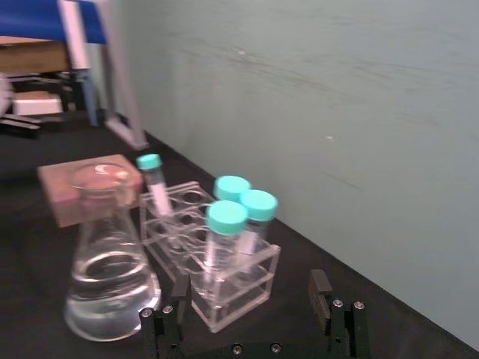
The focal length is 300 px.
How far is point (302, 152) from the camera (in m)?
0.733
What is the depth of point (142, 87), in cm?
124.6
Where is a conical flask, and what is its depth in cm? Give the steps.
Position in the image: (114, 284)
Endpoints: (111, 340), (118, 165)
Size in the image = √((118 - 111)² + (340 - 165)²) = 175 px
True size ≈ 15.5 cm
Distance from the camera = focal length · true size / size in the image = 300 · 15.5 / 175 = 26.6 cm
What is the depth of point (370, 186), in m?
0.627
